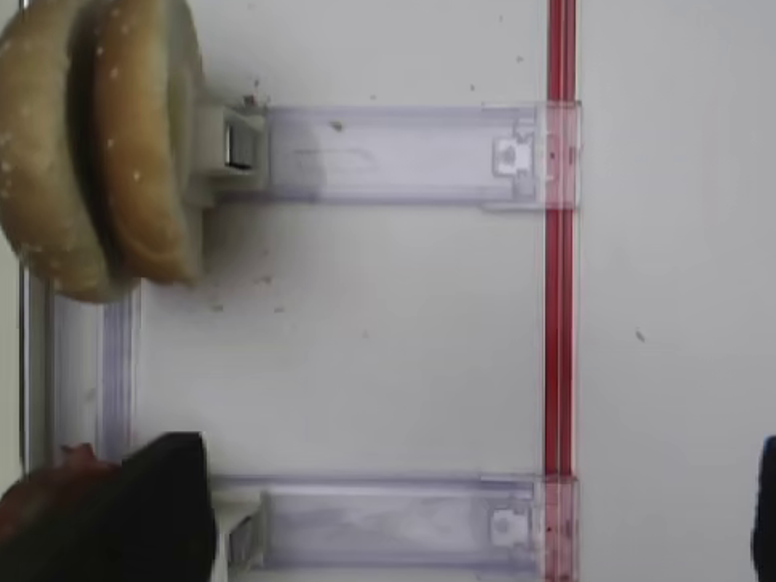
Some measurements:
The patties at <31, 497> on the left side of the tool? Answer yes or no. Yes
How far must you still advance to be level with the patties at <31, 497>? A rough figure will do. About 10 centimetres
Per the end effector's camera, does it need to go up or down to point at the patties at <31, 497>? Down
